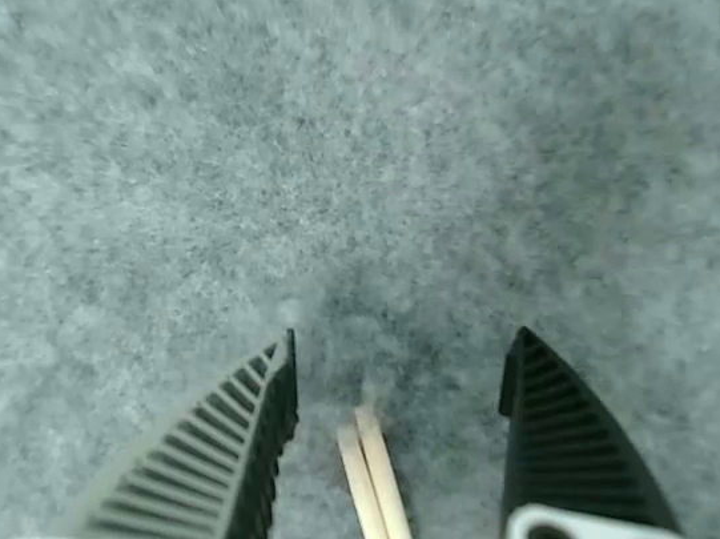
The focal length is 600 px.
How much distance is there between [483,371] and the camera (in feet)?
0.485

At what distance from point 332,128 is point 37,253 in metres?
0.073

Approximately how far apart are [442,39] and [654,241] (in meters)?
0.072

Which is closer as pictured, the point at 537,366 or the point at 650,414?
the point at 537,366

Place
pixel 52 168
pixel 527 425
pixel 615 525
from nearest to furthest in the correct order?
pixel 615 525 < pixel 527 425 < pixel 52 168

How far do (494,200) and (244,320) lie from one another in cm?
6.7

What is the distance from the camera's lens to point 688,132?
150mm

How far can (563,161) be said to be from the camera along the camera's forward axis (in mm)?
147

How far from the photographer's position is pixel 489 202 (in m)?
0.146

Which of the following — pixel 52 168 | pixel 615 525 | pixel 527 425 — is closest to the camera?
pixel 615 525

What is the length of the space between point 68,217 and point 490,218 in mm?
98

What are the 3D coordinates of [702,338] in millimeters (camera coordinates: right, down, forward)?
(87, 18, 152)

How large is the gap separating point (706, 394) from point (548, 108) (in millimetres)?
83

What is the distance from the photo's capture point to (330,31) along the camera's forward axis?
0.141 m

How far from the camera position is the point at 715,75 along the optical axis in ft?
0.492

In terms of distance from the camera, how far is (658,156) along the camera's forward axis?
149mm

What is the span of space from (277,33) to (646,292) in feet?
0.359

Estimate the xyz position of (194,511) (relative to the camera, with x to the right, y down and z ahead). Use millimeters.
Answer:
(-22, 33, 82)

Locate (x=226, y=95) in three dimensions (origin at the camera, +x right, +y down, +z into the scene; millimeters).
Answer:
(-31, -40, 139)

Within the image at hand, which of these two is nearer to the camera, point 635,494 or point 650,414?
point 635,494

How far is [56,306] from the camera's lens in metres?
0.139

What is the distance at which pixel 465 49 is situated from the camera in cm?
14.4

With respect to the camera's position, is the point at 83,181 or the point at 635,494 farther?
the point at 83,181
